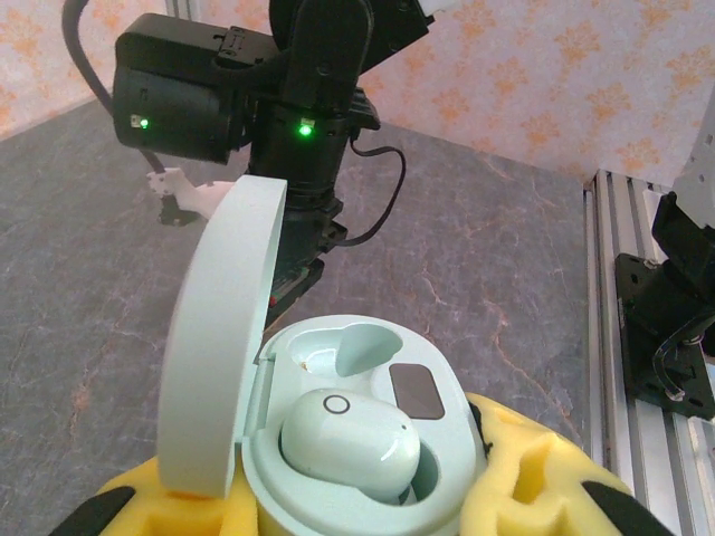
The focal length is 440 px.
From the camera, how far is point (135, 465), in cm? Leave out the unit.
28.8
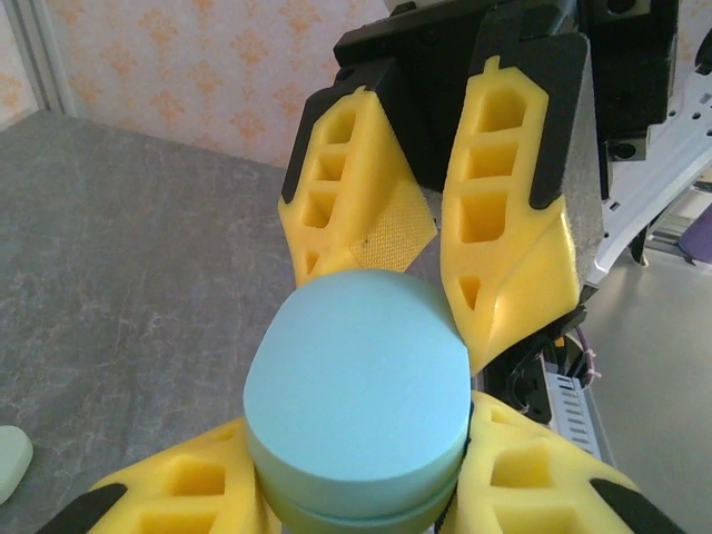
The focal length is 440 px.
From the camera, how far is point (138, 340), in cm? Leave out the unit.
44.5
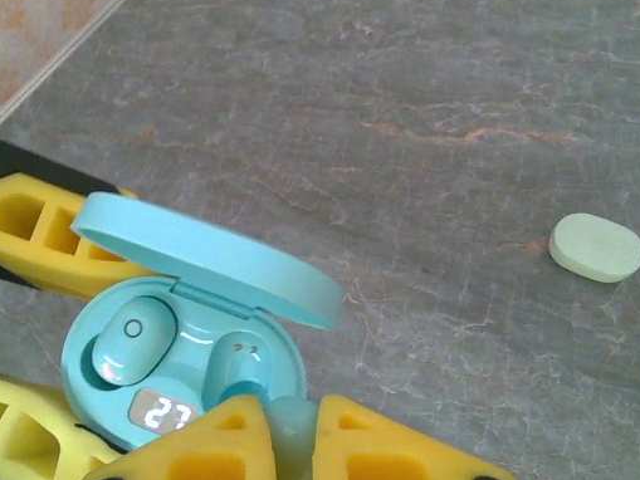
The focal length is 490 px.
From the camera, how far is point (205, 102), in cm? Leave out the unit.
49.9
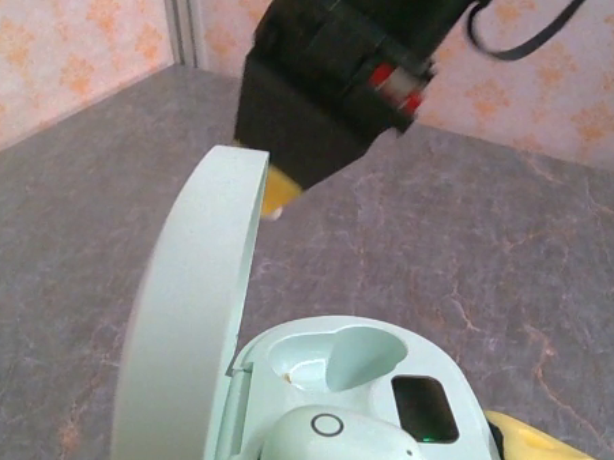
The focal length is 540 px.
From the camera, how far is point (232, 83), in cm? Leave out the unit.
81.2
